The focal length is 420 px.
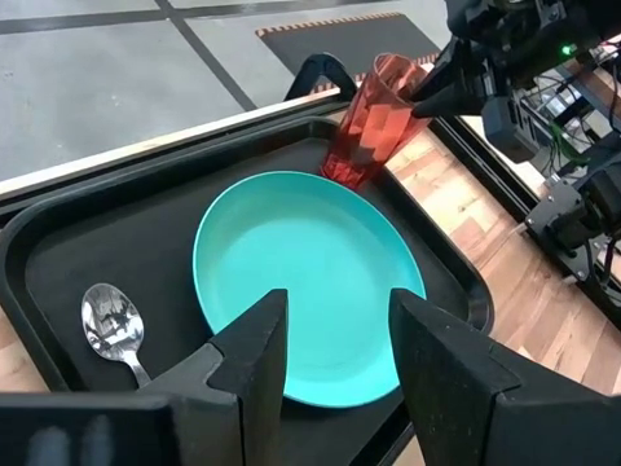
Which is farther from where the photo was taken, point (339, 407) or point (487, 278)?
point (487, 278)

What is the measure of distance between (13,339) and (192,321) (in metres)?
0.131

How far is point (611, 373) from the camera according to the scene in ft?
1.908

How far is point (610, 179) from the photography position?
582 mm

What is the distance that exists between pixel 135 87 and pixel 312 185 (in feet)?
4.640

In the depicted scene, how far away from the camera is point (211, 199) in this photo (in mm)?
448

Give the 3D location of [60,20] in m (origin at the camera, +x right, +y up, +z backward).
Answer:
(-1.002, 0.851, -1.653)

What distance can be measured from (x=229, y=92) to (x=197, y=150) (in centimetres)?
149.0

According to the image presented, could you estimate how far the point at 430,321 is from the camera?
8.5 cm

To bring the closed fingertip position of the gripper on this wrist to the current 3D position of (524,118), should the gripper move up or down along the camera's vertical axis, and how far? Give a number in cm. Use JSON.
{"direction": "up", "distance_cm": 11.0}

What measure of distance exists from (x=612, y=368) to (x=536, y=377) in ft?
2.227

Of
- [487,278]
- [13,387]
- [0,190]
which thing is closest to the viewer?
[13,387]

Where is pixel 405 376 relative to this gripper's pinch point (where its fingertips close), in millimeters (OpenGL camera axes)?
(13, -12, 16)

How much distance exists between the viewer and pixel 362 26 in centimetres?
273.0

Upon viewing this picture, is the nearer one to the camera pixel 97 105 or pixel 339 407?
pixel 339 407

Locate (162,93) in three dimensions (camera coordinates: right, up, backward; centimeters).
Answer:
(-58.9, 55.2, -165.6)

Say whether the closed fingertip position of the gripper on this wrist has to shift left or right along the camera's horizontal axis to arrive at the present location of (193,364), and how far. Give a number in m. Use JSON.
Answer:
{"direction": "left", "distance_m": 0.027}

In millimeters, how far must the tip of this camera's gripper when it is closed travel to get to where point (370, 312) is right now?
354

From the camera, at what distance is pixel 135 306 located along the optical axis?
1.159 ft

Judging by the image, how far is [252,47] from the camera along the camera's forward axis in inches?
82.32

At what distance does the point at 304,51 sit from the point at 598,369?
82.61 inches

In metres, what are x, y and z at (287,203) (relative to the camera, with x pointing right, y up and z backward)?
(-0.026, 0.033, -0.476)

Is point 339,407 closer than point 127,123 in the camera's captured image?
Yes

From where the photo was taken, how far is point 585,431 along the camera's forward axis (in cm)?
4.3

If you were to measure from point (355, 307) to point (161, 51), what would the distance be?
174.1 centimetres

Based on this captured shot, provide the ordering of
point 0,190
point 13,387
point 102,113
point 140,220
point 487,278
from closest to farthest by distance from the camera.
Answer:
point 13,387
point 0,190
point 140,220
point 487,278
point 102,113

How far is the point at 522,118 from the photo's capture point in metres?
0.329
